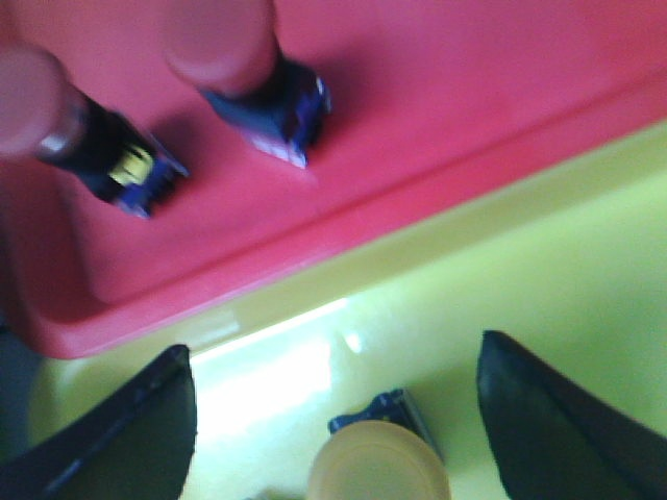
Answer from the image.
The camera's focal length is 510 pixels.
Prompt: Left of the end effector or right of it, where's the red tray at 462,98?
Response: Right

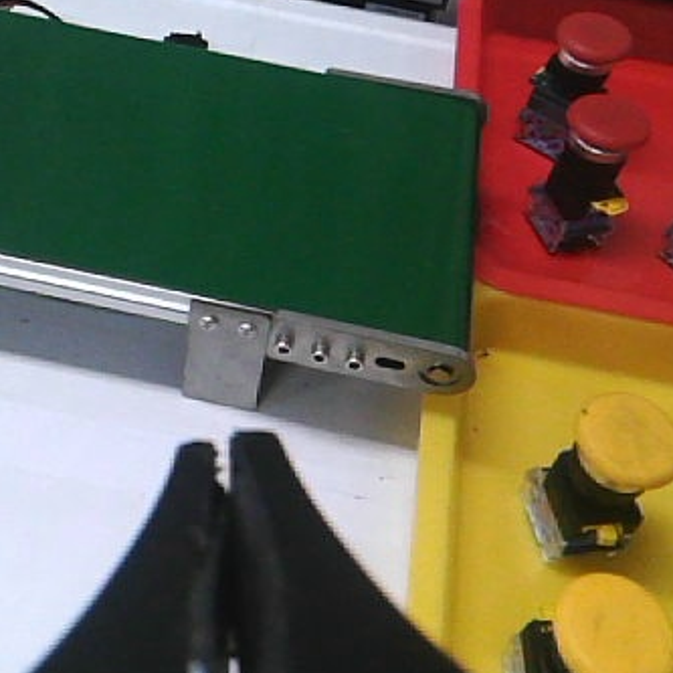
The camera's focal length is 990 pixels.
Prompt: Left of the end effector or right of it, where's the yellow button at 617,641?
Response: Right

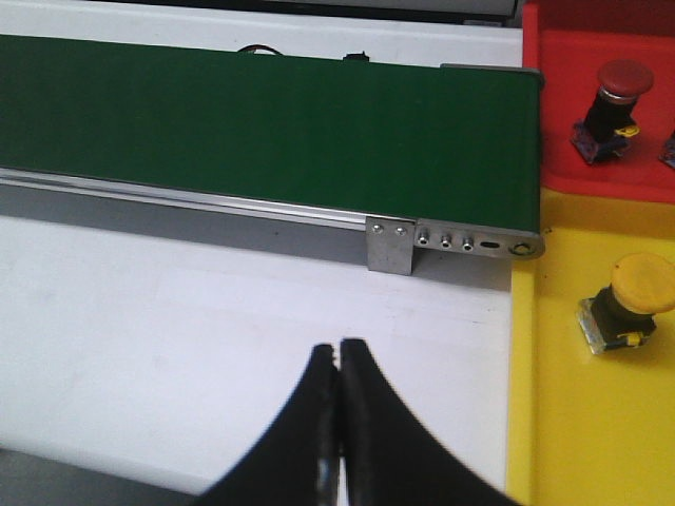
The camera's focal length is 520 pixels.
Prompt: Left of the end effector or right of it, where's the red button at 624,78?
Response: Right

